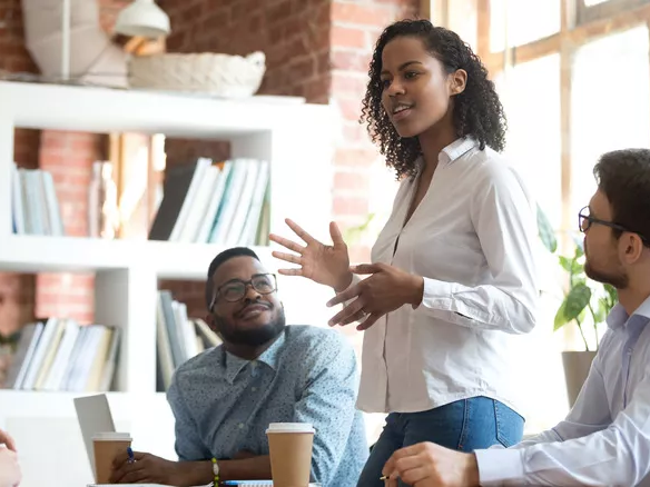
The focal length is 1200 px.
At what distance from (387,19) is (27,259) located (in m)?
1.57

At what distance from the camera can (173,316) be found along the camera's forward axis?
13.1 feet

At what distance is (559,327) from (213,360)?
946 mm

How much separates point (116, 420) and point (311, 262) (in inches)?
67.5

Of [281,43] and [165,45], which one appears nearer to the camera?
[281,43]

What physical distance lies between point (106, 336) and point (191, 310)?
3.82ft

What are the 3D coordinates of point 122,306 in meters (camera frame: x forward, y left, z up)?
(3.95, 0.67, -0.21)

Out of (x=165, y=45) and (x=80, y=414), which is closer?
(x=80, y=414)

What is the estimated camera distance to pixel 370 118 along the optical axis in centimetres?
267

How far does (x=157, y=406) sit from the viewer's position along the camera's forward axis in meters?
3.89

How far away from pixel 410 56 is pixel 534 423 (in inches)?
69.6

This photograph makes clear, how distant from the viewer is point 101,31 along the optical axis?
5725 mm

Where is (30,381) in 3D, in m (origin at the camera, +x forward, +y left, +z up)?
(3.82, 0.94, -0.44)

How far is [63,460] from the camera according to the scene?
12.4 feet

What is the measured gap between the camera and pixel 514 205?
7.23 ft

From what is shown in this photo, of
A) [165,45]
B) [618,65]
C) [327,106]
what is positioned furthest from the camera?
[165,45]

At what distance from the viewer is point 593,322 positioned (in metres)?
3.32

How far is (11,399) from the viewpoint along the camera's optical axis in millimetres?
3733

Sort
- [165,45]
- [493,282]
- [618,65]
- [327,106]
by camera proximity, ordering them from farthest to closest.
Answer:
[165,45]
[327,106]
[618,65]
[493,282]

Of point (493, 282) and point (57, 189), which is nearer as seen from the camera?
point (493, 282)

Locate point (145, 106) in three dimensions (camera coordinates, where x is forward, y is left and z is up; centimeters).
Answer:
(400, 60, 46)

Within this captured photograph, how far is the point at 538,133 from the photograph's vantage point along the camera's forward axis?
385cm

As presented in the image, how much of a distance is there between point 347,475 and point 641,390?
4.09 feet
